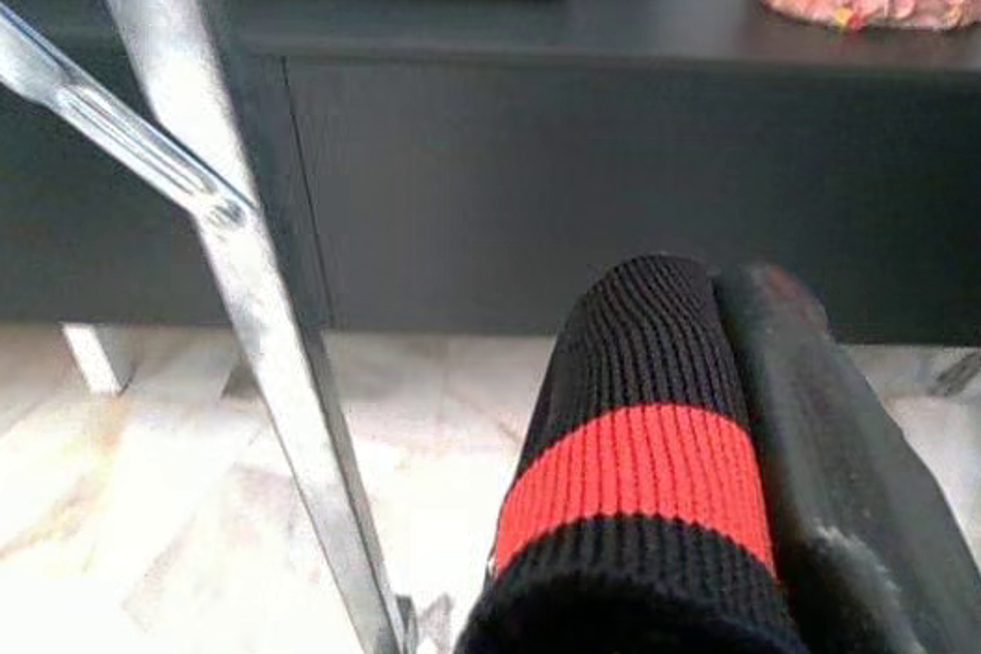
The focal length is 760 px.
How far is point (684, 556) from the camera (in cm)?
6.2
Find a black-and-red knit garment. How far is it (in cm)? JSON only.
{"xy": [634, 550], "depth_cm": 6.2}
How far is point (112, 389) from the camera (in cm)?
106.3
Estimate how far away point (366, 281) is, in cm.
81.2
